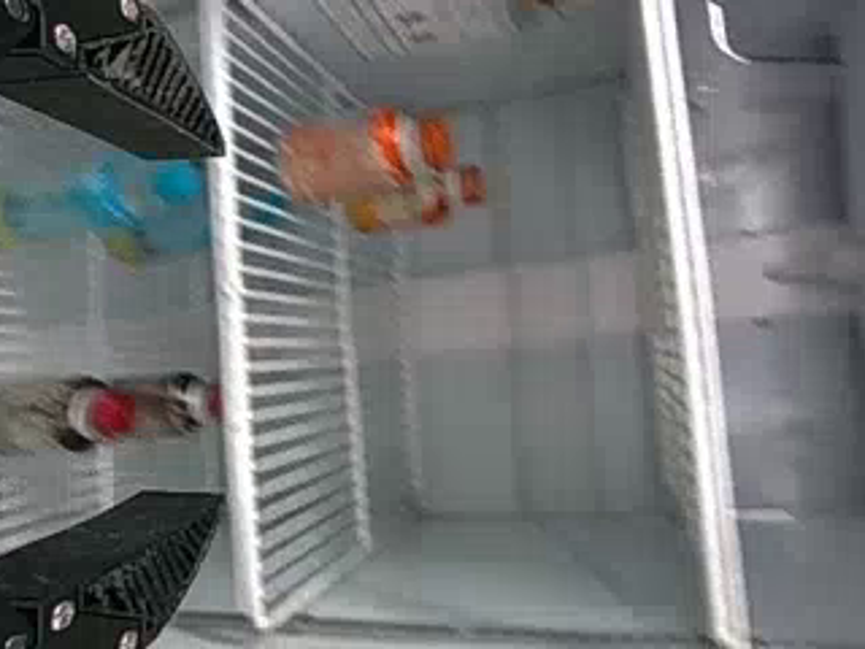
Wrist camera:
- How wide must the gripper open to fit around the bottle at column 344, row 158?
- Approximately 5.3 cm.
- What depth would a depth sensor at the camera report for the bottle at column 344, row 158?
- About 43.4 cm.
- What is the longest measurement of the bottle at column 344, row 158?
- Estimated 13.1 cm.
